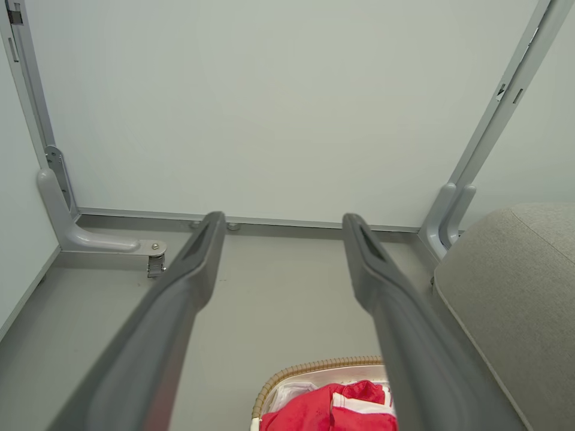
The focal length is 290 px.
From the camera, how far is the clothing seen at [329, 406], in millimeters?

Roughly 379 millimeters

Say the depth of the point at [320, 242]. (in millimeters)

Roughly 821 millimeters

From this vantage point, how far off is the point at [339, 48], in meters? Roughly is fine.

Roughly 0.60 meters

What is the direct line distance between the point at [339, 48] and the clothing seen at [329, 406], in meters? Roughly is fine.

Roughly 0.63 meters

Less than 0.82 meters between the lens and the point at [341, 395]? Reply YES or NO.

YES

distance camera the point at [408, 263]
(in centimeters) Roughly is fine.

Roughly 82 centimeters

